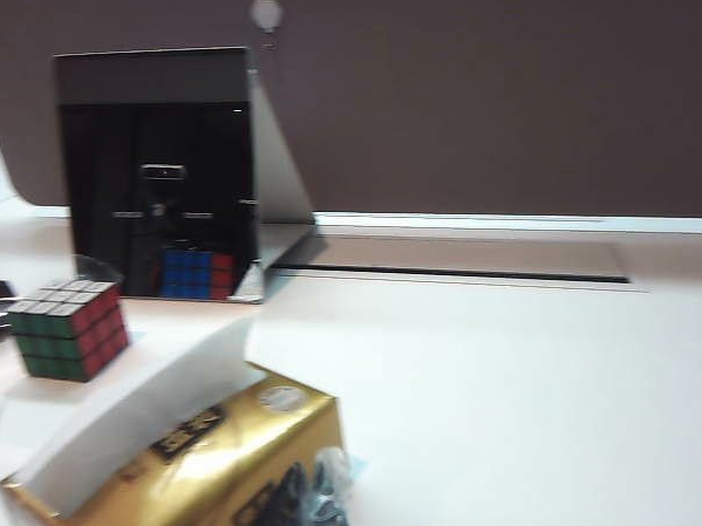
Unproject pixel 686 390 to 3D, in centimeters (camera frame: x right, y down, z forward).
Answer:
(23.0, 8.8, 36.3)

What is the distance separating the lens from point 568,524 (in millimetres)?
274

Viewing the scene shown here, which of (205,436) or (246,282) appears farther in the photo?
(246,282)

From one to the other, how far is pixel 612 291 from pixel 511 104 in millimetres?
230

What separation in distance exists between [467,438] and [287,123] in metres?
0.45

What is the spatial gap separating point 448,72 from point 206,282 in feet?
1.12

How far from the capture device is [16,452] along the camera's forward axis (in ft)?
1.14

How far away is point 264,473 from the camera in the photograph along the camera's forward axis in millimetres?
254

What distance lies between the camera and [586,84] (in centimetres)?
56.2

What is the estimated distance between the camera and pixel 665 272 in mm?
523

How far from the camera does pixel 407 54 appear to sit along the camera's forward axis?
584 mm

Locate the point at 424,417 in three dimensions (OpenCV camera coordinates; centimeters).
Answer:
(4.9, 10.3, 35.2)

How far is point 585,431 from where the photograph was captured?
0.33 m

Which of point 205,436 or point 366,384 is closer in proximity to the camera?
point 205,436

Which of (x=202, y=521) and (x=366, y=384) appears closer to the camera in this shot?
(x=202, y=521)

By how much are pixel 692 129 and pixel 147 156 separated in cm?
55.8

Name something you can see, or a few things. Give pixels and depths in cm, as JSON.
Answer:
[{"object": "tissue box", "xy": [179, 471], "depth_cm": 24.0}]

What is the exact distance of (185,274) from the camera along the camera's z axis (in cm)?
52.8
